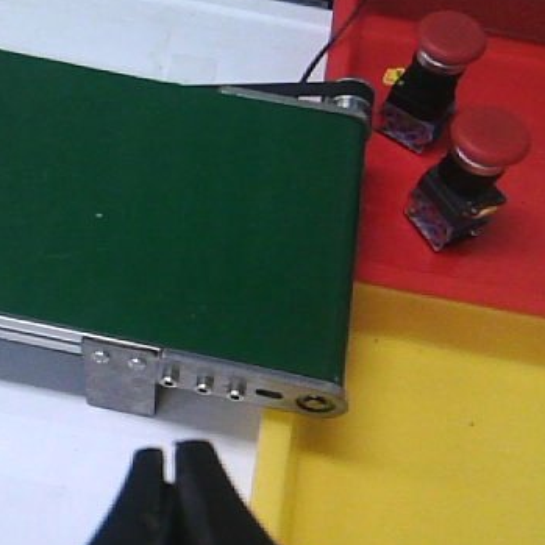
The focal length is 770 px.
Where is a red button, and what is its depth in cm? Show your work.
Location: (450, 36)
Opposite edges: (419, 39), (484, 39)
Size in pixels = 484 − 419 = 65 px
Physical size ≈ 3.4 cm
Depth = focal length × physical size ÷ size in pixels = 770 × 3.4 ÷ 65 = 40.3 cm
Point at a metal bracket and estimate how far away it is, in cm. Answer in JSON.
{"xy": [121, 369], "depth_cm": 33.5}
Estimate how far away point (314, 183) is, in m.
0.37
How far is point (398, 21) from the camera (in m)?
0.53
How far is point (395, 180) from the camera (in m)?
0.46
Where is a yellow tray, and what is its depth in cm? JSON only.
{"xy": [481, 509], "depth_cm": 36.0}
